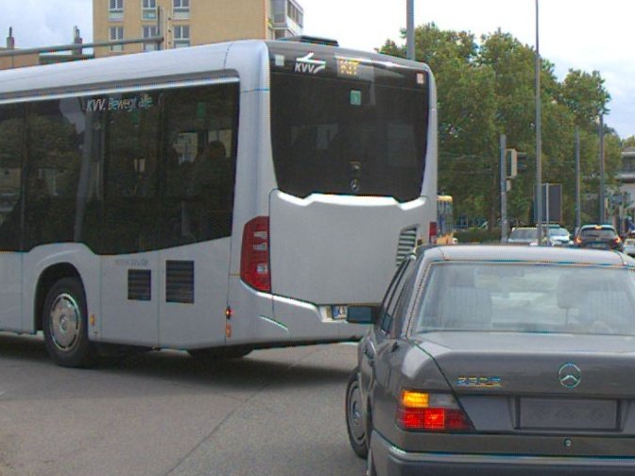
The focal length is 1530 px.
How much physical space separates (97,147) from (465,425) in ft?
38.9

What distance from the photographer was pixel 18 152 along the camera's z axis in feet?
71.5

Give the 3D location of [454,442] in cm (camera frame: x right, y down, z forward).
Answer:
(59, 84, 651)

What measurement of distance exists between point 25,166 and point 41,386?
6.92 m

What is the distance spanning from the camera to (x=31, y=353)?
1842cm

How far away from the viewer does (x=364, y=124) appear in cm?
1498

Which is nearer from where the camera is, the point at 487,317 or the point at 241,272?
the point at 487,317

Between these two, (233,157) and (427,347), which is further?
(233,157)

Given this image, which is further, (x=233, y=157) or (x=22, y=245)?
(x=22, y=245)

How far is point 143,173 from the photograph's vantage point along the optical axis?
16.4 meters

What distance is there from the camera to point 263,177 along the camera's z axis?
14.2 meters

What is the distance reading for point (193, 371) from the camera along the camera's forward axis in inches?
643

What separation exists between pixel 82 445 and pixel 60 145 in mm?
10455

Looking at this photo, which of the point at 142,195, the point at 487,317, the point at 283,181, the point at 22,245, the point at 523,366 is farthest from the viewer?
the point at 22,245

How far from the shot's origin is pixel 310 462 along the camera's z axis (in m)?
10.2

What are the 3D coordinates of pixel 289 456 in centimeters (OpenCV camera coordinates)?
(-19, 143, 1050)

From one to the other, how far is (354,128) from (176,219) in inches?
79.3

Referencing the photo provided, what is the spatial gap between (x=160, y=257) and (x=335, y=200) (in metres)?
1.95

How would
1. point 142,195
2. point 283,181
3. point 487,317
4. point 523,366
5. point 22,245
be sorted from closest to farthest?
1. point 523,366
2. point 487,317
3. point 283,181
4. point 142,195
5. point 22,245

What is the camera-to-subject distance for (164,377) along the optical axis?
15.7 m

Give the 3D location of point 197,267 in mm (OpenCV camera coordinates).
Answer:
(-1149, 274, 14951)

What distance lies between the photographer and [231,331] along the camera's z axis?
1460 cm

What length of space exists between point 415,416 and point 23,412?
6935 millimetres
